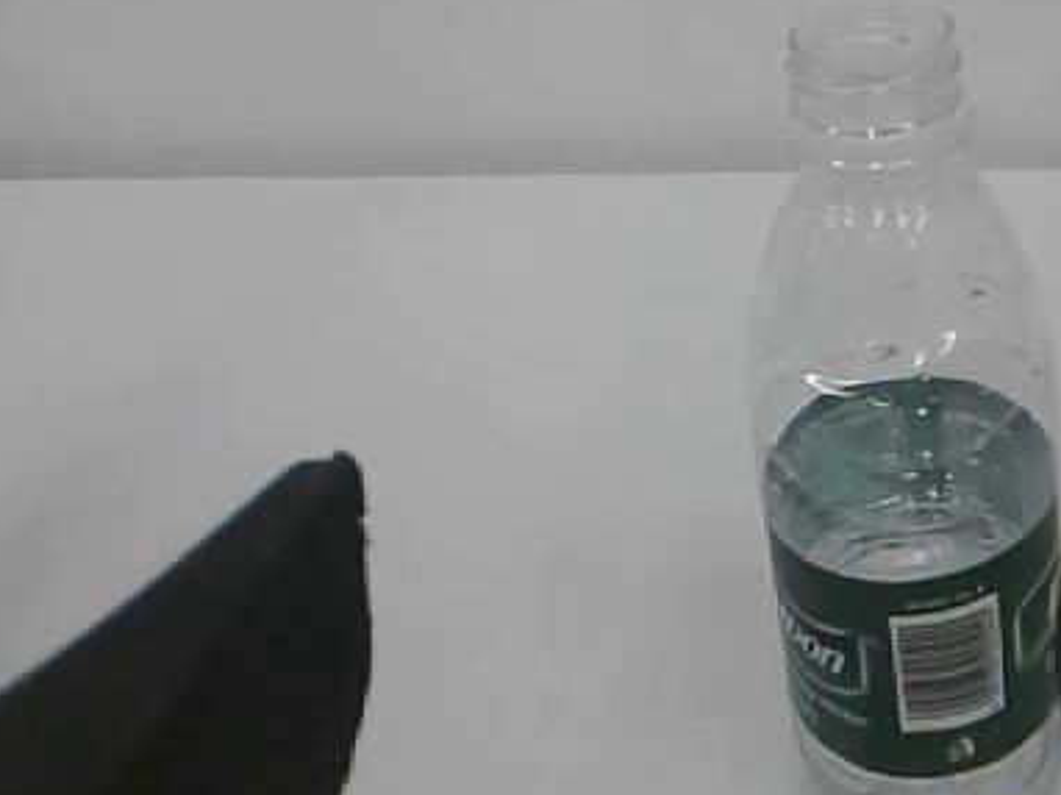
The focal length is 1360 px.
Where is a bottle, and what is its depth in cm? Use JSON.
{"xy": [898, 343], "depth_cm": 23.9}
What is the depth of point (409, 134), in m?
0.61
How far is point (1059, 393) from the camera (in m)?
0.41
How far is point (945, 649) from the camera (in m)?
0.25
